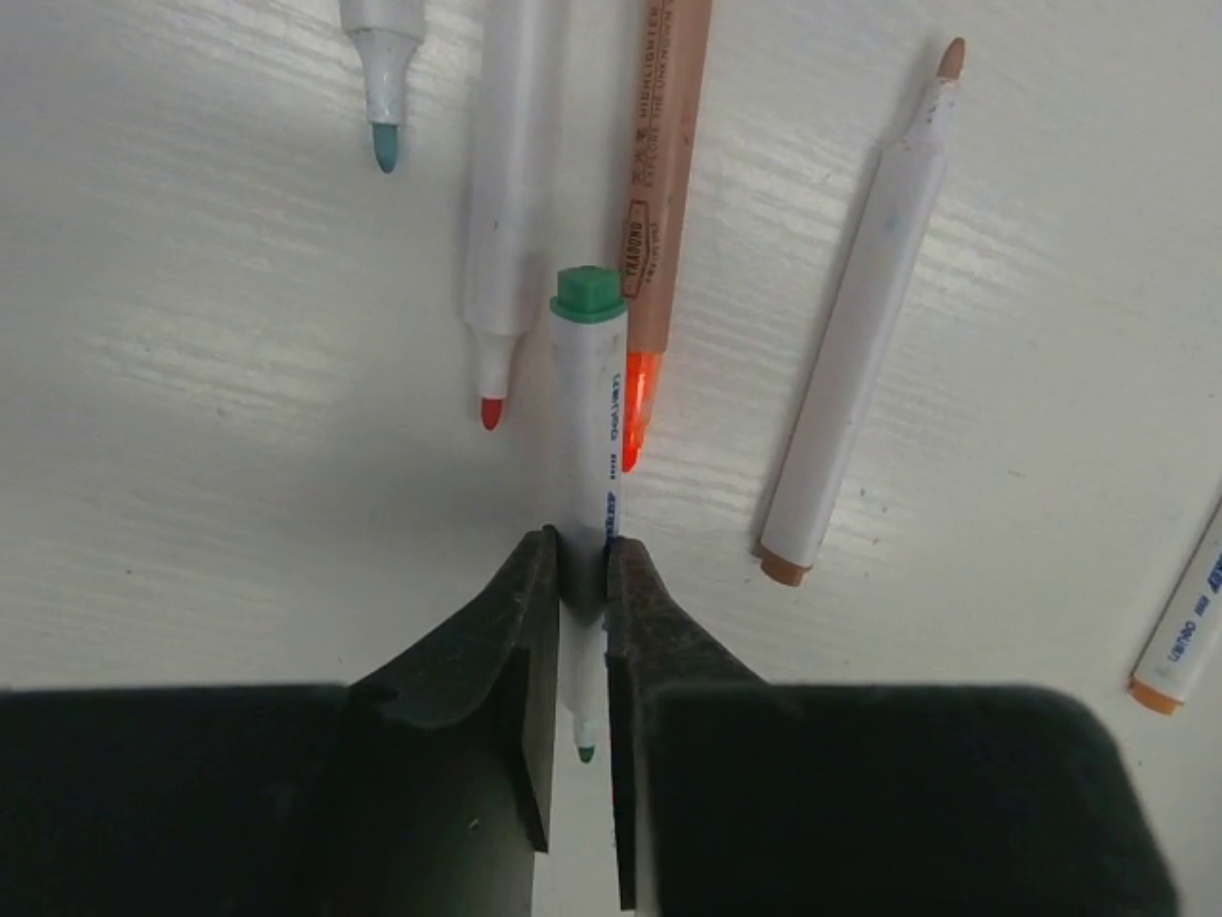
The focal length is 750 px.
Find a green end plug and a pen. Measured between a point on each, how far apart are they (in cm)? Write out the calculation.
Green end plug: at (587, 291), depth ≈ 11.6 cm
Pen: at (680, 52), depth ≈ 12.6 cm
Gap across the image ≈ 4.6 cm
Depth gap = 12.6 - 11.6 = 1.0 cm
Straight-line distance = √(gap across the image² + depth gap²) = √(4.6² + 1.0²) = 4.7 cm
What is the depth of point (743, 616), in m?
0.180
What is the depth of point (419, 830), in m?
0.055
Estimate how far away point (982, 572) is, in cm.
18.8
